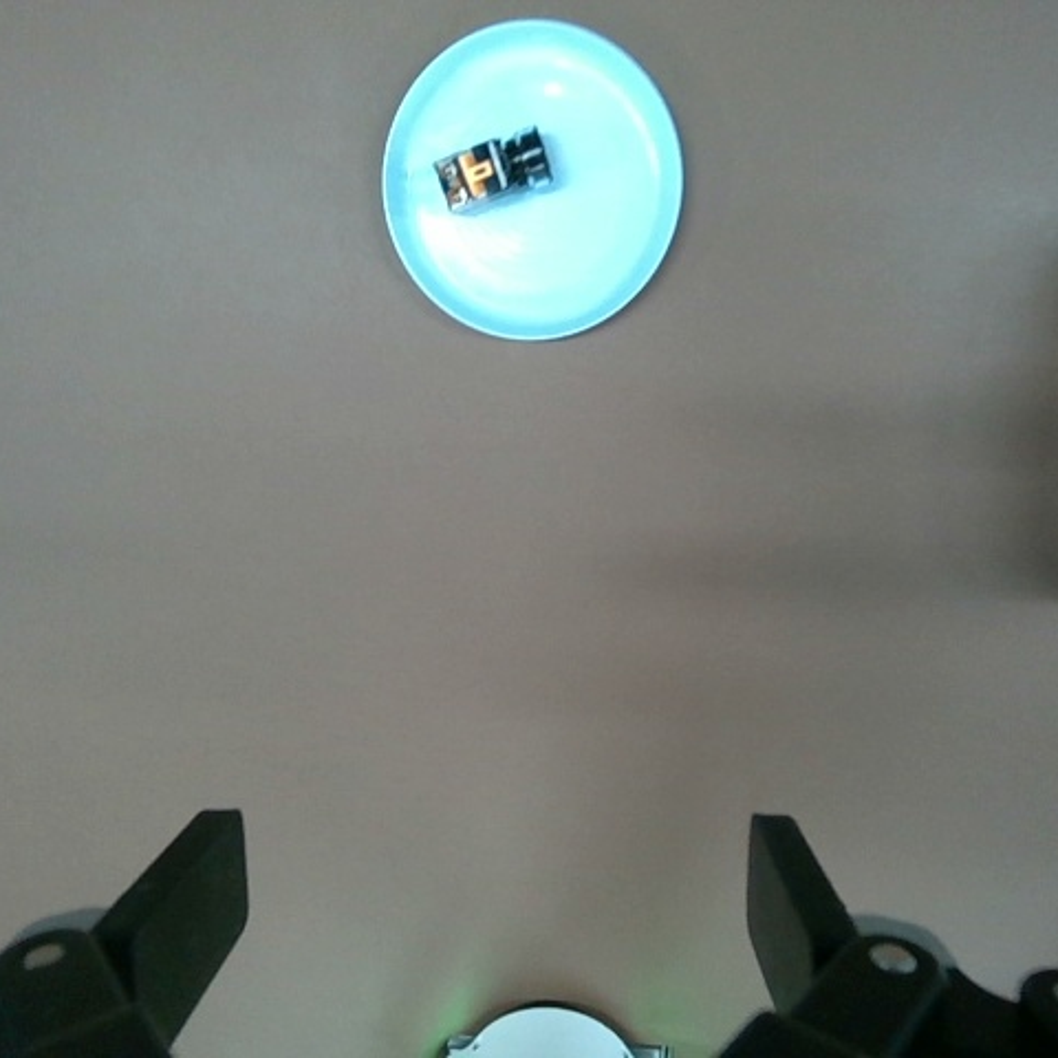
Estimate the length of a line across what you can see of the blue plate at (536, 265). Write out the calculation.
True size: about 18.5 cm
Edge pixels: (384, 179), (682, 179)
Size in pixels = 682 - 384 = 298 px
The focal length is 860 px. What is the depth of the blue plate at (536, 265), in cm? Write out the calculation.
Distance = focal length * true size / size in pixels = 860 * 18.5 / 298 = 53.4 cm
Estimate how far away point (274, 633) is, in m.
0.631
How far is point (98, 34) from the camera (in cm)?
53.2
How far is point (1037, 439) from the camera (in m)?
0.567
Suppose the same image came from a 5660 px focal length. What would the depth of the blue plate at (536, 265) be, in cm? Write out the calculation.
Distance = focal length * true size / size in pixels = 5660 * 18.5 / 298 = 351.4 cm
